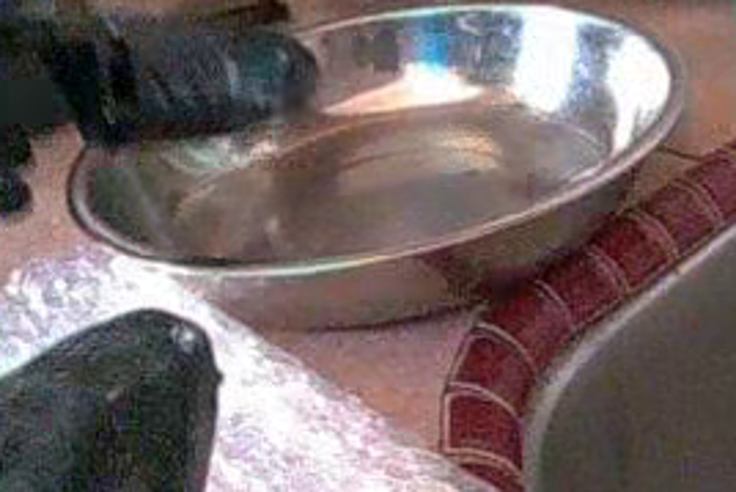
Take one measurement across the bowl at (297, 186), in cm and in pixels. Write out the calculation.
Real size ≈ 14.6 cm
Opposite edges: (88, 233), (683, 100)
Size in pixels = √((683 - 88)² + (233 - 100)²) = 610 px
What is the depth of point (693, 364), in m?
0.294
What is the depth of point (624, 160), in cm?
25.9
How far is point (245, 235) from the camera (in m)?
0.304
